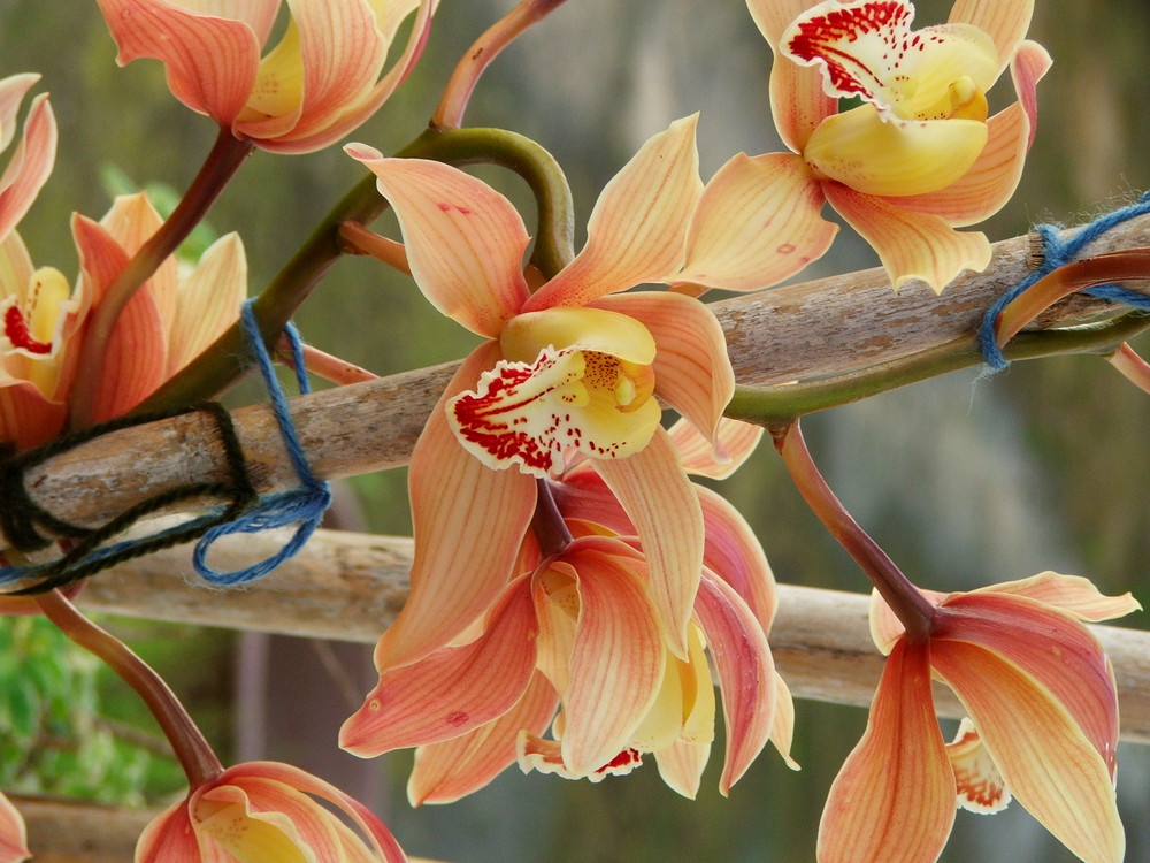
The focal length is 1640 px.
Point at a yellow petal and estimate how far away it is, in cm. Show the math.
Pixel: (892, 151)
Endpoints: (803, 151), (980, 151)
Span in the image = 980 - 803 = 177 px
Actual span ≈ 2.8 cm
Distance = focal length · actual span / span in the image = 1640 · 2.8 / 177 = 25.9 cm
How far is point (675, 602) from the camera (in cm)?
25.3
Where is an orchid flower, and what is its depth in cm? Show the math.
Pixel: (554, 380)
Endpoints: (458, 633), (656, 136)
Span in the image = √((656 - 458)² + (633 - 136)²) = 535 px
Actual span ≈ 8.3 cm
Distance = focal length · actual span / span in the image = 1640 · 8.3 / 535 = 25.4 cm
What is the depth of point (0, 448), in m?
0.321
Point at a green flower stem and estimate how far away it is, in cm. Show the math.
Pixel: (365, 212)
Endpoints: (133, 412), (547, 153)
Span in the image = √((547 - 133)² + (412 - 153)²) = 488 px
Actual span ≈ 8.9 cm
Distance = focal length · actual span / span in the image = 1640 · 8.9 / 488 = 29.9 cm
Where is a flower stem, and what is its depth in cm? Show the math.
Pixel: (148, 265)
Endpoints: (68, 421), (234, 136)
Span in the image = √((234 - 68)² + (421 - 136)²) = 330 px
Actual span ≈ 6.4 cm
Distance = focal length · actual span / span in the image = 1640 · 6.4 / 330 = 31.8 cm
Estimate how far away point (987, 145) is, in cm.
27.0
